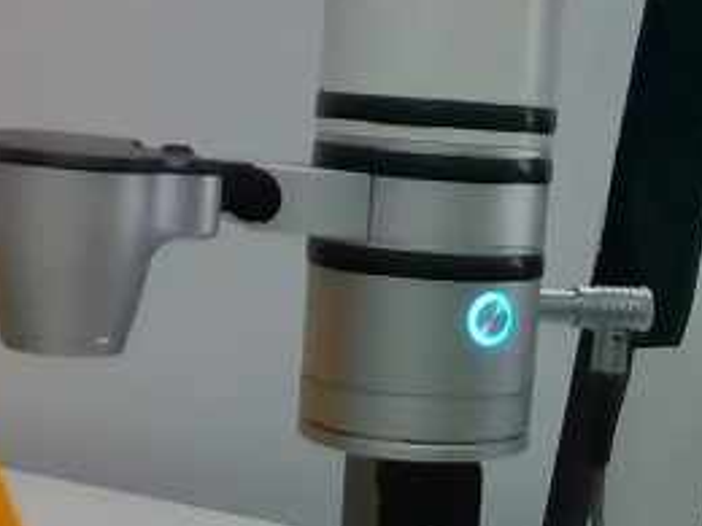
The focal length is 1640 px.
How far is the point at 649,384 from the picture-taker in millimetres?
2713

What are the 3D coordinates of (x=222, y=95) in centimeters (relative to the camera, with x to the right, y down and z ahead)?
(-6.7, -8.8, 88.0)

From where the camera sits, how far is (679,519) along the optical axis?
2730mm

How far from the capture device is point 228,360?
2.948ft

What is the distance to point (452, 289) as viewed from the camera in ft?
1.27

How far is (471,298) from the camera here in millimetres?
388

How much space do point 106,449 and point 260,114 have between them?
20.4cm

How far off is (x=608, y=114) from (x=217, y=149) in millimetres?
208

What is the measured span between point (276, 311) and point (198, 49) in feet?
0.47

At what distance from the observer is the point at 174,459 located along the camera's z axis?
910mm

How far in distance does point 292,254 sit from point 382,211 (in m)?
0.50

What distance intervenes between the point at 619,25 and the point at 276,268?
0.22m

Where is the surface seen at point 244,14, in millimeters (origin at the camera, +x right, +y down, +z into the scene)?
(-55, -129, 874)

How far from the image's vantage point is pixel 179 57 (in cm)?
88.1

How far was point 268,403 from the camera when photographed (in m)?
0.90

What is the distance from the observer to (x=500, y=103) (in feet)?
1.27

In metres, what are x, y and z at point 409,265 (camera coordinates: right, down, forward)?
(0.014, 0.001, 0.387)
